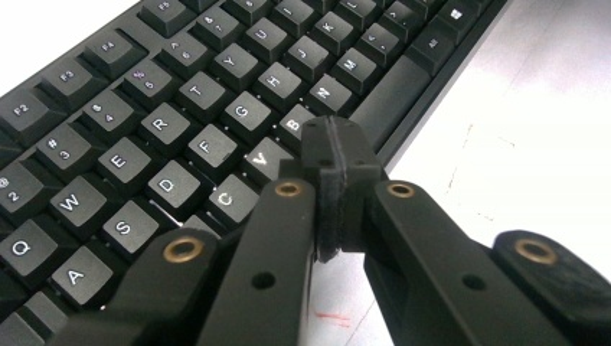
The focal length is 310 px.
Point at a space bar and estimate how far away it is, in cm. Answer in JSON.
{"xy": [397, 90], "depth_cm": 13.2}
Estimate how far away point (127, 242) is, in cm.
9.9
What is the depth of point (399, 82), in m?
0.133
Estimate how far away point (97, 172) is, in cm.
11.0
